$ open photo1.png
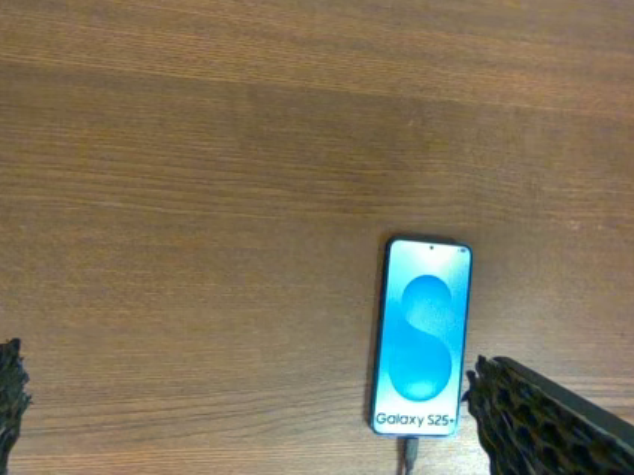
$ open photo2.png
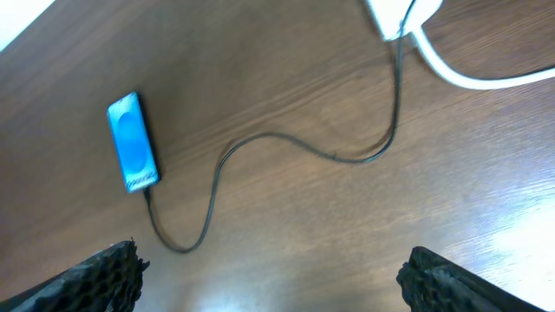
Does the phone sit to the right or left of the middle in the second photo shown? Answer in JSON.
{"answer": "left"}
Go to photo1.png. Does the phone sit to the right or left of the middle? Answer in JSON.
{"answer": "right"}
